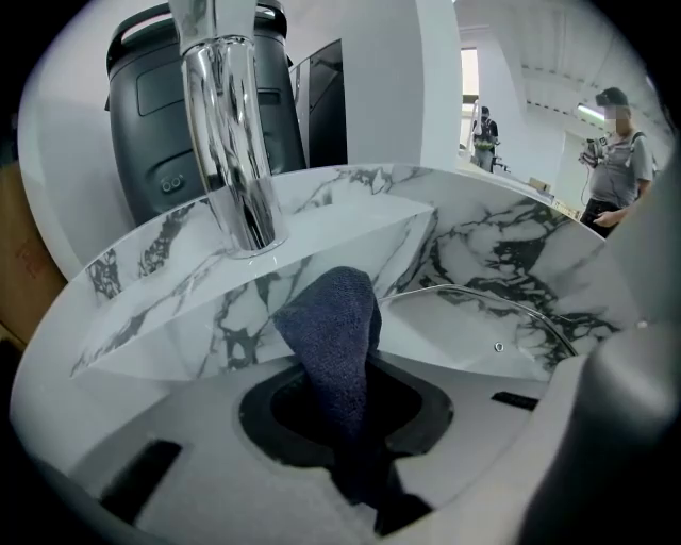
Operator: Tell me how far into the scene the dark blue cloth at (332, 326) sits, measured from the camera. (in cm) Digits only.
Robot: 8
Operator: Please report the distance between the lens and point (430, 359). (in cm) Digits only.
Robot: 15
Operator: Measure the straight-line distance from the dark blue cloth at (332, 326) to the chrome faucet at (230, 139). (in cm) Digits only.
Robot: 11
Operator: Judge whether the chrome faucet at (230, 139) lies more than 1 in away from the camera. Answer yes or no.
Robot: Yes.
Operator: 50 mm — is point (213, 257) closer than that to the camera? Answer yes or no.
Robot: No.
